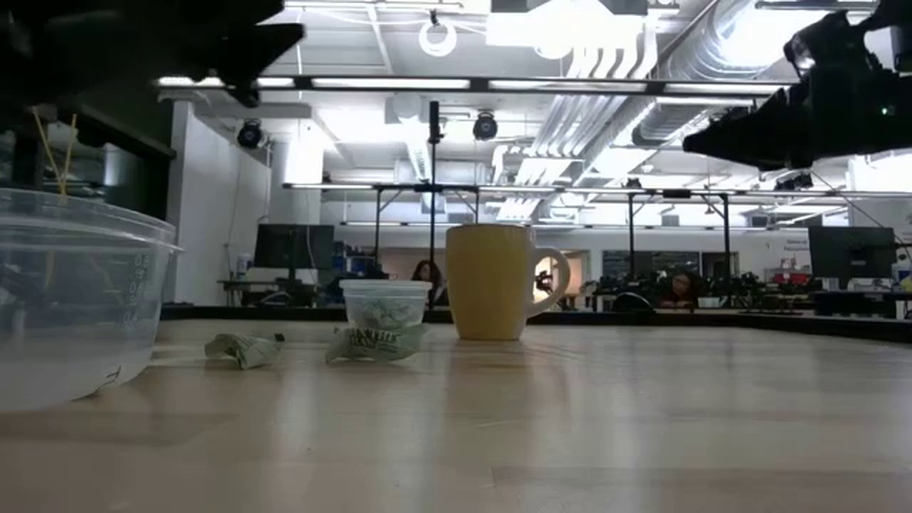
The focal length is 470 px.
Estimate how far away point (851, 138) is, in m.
0.313
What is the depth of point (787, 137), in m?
0.367
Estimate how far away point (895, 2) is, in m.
0.372
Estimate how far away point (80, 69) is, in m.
0.376
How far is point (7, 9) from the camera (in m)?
0.364
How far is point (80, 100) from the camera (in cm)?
40.6
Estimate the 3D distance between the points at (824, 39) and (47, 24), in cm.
60.8
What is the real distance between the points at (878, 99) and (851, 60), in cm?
3.6
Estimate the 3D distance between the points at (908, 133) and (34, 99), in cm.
72.0
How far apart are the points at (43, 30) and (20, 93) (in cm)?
6.6
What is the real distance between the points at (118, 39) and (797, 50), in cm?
55.5
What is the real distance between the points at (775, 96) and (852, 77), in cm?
6.3
